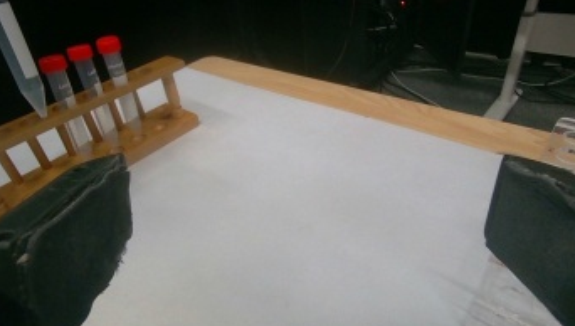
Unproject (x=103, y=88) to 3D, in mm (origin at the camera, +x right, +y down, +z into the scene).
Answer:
(-190, -77, 365)

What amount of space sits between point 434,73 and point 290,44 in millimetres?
811

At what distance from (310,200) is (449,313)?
13.8 centimetres

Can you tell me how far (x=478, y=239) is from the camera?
28.1 centimetres

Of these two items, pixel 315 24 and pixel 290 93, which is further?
pixel 315 24

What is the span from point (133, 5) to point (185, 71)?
0.814 meters

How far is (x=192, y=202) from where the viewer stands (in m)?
0.340

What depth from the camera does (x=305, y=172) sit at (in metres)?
0.363

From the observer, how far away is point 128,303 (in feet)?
0.854

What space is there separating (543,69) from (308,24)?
1190 mm

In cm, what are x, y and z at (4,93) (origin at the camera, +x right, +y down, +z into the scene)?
(-78.2, -19.2, 95.8)

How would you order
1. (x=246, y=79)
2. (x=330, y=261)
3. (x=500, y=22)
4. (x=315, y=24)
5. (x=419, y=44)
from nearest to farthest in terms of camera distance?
1. (x=330, y=261)
2. (x=246, y=79)
3. (x=315, y=24)
4. (x=500, y=22)
5. (x=419, y=44)

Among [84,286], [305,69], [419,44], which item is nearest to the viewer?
[84,286]

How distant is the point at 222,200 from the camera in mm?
340

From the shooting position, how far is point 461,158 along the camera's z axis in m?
0.357

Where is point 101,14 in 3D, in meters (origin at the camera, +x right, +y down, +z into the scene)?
(-0.604, -0.484, 1.135)

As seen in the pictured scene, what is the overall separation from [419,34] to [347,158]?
1.889 metres

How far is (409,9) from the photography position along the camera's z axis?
1967mm

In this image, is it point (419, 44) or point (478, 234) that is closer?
point (478, 234)

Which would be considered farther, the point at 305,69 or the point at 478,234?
the point at 305,69

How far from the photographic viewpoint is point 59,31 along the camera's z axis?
3.408 feet

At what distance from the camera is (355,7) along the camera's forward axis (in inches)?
58.54

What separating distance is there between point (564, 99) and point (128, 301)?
1.873m
